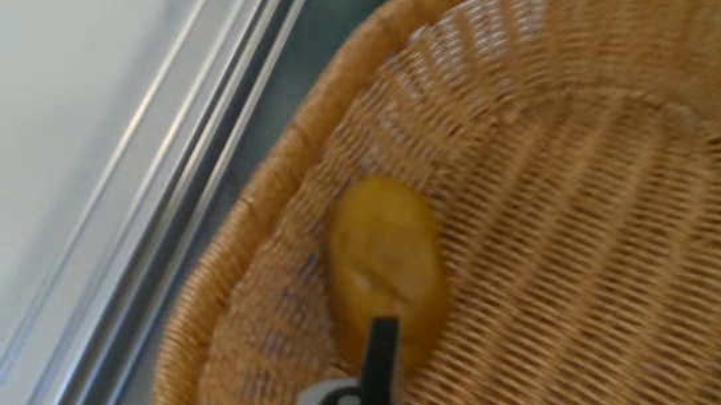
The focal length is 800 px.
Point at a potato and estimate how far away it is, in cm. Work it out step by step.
Pixel: (384, 260)
Opposite edges: (328, 277), (446, 273)
Size in the image = √((446 − 328)² + (277 − 273)²) = 118 px
True size ≈ 5.2 cm
Depth = focal length × true size ÷ size in the image = 800 × 5.2 ÷ 118 = 35.3 cm
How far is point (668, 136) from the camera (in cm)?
40.4
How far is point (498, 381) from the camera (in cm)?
36.5
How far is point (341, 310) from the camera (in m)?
0.349
